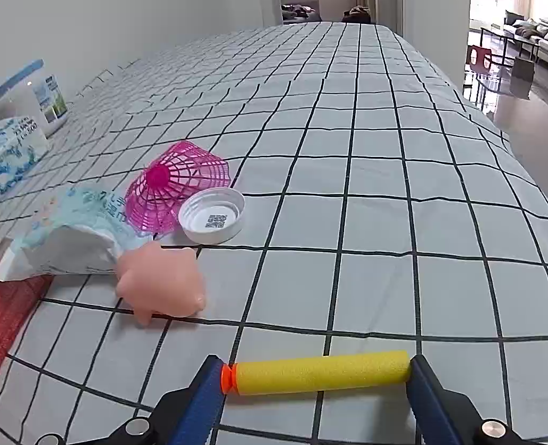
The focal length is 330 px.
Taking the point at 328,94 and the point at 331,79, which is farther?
the point at 331,79

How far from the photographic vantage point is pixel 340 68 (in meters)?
0.414

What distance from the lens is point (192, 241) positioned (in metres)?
0.190

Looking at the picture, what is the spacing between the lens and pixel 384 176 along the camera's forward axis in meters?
0.207

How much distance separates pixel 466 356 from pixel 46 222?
22.7 cm

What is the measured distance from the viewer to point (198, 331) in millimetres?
143

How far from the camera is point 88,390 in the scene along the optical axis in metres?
0.128

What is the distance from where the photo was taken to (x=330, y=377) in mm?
105

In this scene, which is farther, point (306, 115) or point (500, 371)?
point (306, 115)

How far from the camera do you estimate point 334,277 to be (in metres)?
0.153

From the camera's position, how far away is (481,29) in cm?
346.6

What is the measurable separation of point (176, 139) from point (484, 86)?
10.378 ft

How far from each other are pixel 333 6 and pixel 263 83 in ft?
17.904

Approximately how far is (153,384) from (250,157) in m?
0.178

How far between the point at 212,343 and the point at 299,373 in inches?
1.85

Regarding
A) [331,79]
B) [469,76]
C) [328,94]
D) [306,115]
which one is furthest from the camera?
[469,76]

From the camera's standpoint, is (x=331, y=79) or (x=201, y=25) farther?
(x=201, y=25)

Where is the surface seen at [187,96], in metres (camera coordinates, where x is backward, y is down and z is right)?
(-0.423, -0.179, -0.122)

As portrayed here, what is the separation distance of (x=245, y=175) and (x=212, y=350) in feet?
0.437

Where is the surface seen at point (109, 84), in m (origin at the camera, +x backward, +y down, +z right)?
(-0.731, -0.379, -0.432)

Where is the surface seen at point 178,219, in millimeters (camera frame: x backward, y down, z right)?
(-207, -4, -62)

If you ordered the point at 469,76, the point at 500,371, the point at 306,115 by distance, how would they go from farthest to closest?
the point at 469,76
the point at 306,115
the point at 500,371

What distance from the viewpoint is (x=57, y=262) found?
6.51 inches
